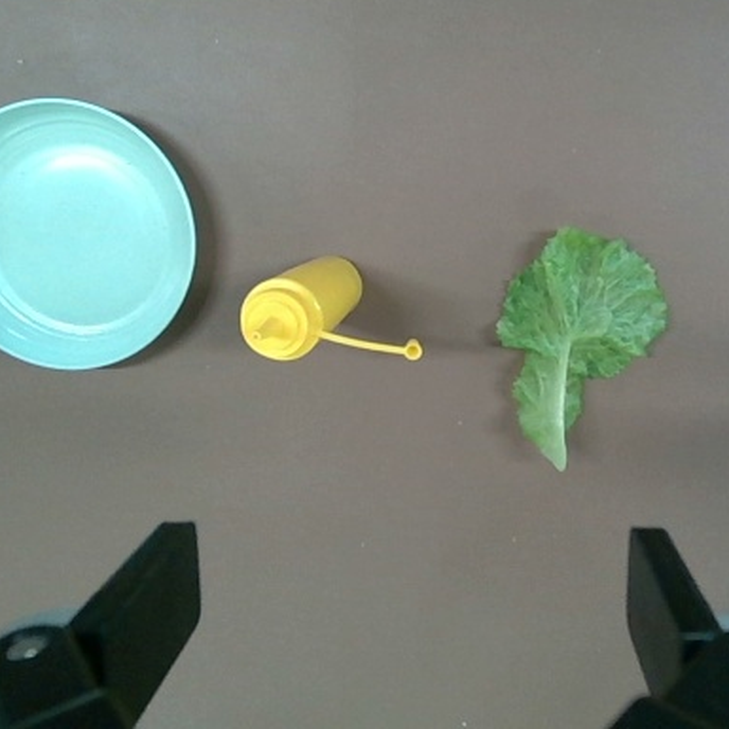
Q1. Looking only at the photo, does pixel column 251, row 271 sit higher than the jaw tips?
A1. yes

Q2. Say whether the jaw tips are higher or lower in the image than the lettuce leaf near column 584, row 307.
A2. lower

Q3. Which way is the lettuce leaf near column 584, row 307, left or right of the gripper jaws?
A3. right

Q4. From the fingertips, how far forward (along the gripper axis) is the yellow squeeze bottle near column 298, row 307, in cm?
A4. 24.7

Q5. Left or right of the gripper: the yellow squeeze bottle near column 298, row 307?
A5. left

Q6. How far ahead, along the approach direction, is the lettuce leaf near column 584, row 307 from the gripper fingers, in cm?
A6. 37.3

